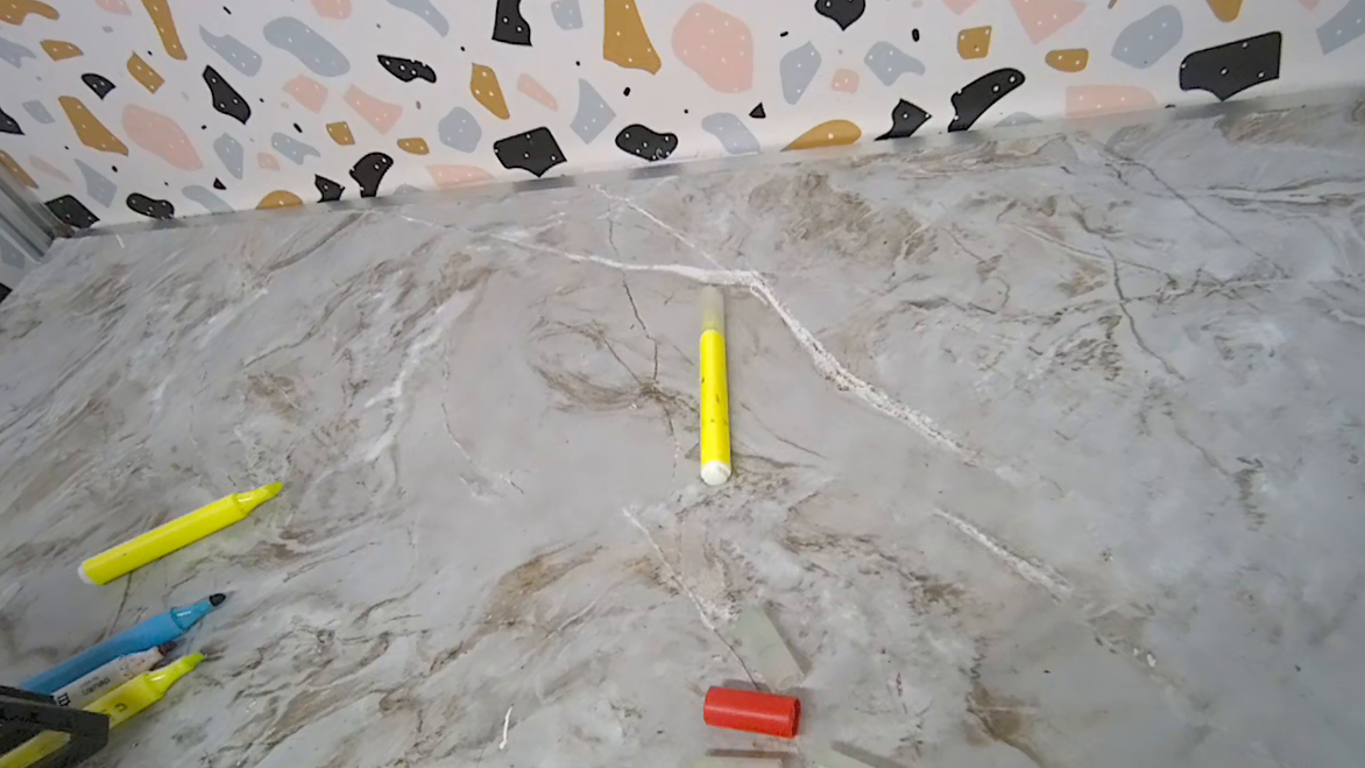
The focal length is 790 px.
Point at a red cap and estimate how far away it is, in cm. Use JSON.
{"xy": [750, 711], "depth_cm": 32.2}
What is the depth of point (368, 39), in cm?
58.5
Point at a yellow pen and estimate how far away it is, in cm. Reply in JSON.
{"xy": [230, 507], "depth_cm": 46.5}
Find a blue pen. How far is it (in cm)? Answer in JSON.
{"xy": [168, 624], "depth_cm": 42.2}
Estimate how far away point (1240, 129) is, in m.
0.470
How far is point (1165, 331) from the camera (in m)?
0.401
